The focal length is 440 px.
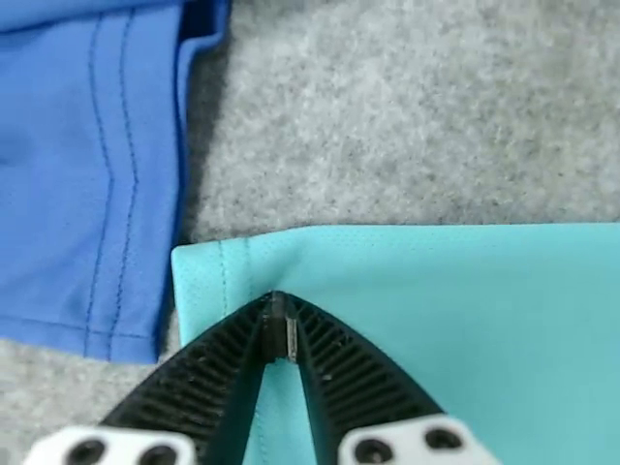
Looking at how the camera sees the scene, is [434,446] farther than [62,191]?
No

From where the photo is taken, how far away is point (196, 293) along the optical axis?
0.117 meters

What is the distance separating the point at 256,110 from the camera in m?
0.116

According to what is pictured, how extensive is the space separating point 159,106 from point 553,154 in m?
0.102

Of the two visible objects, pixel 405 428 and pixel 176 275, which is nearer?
pixel 405 428

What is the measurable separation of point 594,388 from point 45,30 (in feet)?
0.559

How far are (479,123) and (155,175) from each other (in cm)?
8.4

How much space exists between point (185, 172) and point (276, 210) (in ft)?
0.084

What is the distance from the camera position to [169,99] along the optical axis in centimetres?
10.1

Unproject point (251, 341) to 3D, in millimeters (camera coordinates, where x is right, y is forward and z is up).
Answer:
(-11, 102, -26)

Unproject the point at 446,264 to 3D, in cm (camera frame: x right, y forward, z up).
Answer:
(3.9, 11.9, -1.0)

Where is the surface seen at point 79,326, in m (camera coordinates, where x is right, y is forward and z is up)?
(-0.057, 0.116, -0.026)

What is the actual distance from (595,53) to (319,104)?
0.240 ft

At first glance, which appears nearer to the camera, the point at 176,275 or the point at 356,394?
the point at 356,394

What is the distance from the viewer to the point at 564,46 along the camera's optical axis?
0.115m

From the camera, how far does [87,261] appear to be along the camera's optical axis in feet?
0.376

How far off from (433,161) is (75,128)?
0.091m

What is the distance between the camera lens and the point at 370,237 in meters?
0.117

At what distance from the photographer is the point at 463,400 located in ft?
0.407

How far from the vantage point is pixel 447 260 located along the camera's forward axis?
0.389 feet

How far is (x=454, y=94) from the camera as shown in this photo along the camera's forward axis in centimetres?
11.6
